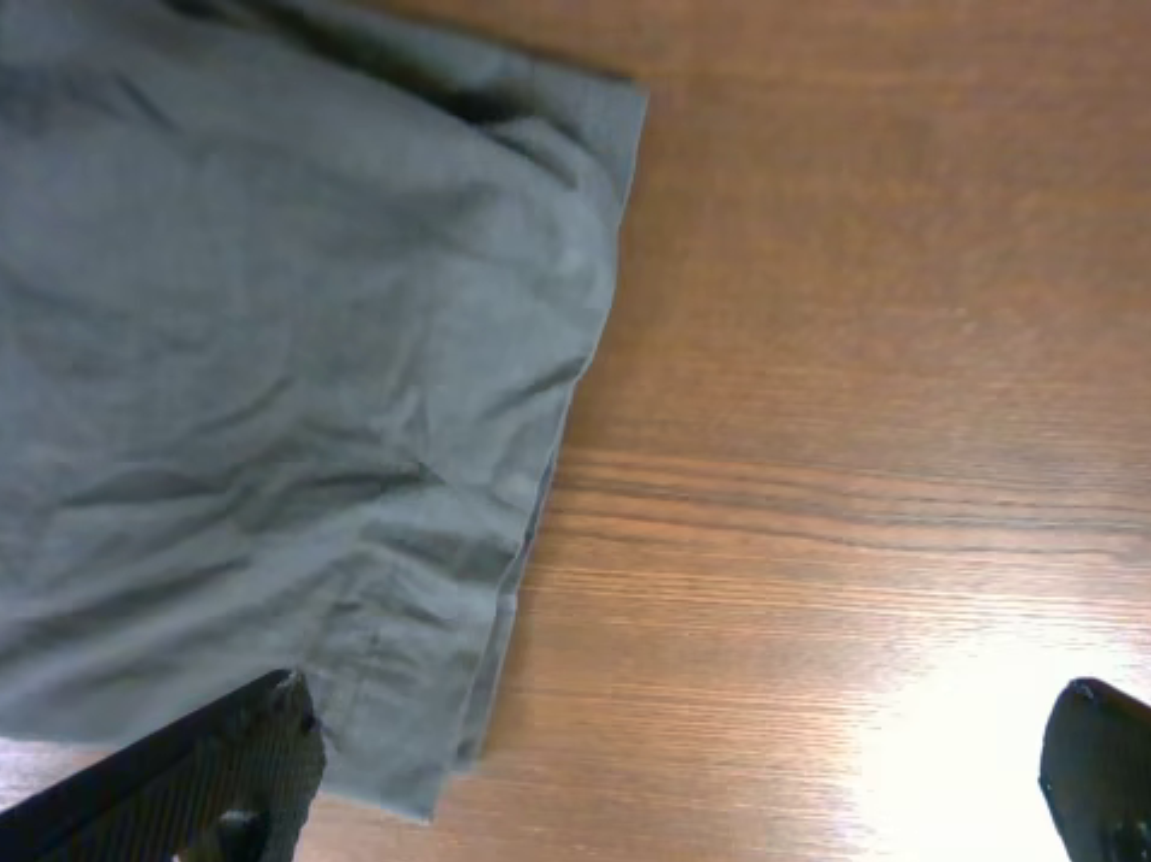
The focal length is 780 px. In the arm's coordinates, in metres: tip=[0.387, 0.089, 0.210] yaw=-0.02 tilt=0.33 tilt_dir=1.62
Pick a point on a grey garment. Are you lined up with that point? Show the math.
Grey garment: pixel (273, 196)
Spot straight below the gripper: (697, 463)
Error right in the image ≈ -0.170 m
Error up in the image ≈ 0.105 m
Image right, in the arm's axes = (cos(yaw), sin(yaw)) = (cos(-0.02), sin(-0.02)) = (1.000, -0.020)
Image up, in the arm's axes = (-sin(yaw), cos(yaw)) = (0.020, 1.000)
Move = error right · image right + error up · image up = -0.170 · (1.000, -0.020) + 0.105 · (0.020, 1.000) = (-0.168, 0.108) m
Goal = tip + move = (0.387, 0.089) + (-0.168, 0.108) = (0.219, 0.197) m
Length of the move = √((-0.168)² + 0.108²) = 0.200 m
Lined up (within 0.02 m)? 0.200 ≥ 0.02, so no
